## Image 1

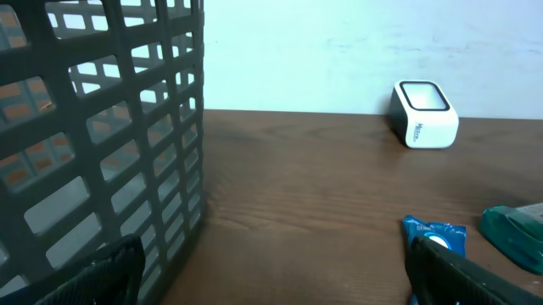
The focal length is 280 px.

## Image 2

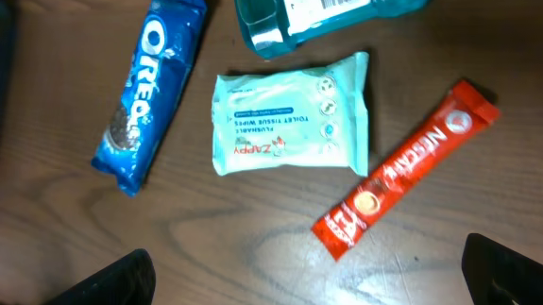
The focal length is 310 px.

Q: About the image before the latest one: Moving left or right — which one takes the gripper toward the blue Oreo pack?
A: right
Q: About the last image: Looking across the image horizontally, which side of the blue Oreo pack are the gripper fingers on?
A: right
